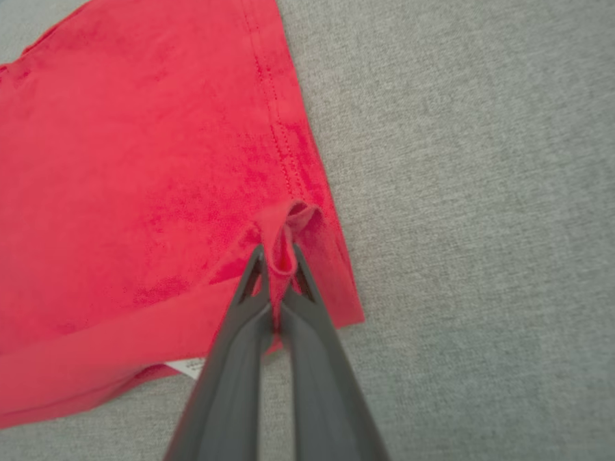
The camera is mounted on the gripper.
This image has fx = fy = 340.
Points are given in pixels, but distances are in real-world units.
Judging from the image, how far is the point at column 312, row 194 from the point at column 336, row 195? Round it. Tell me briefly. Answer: Looks like 0.01 meters.
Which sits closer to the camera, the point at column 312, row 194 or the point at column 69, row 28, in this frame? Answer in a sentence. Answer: The point at column 312, row 194 is nearer.
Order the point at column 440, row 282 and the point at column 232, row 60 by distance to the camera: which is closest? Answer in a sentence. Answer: The point at column 440, row 282 is closer to the camera.
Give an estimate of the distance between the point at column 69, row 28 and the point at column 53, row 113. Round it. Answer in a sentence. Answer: It comes to 0.06 meters.
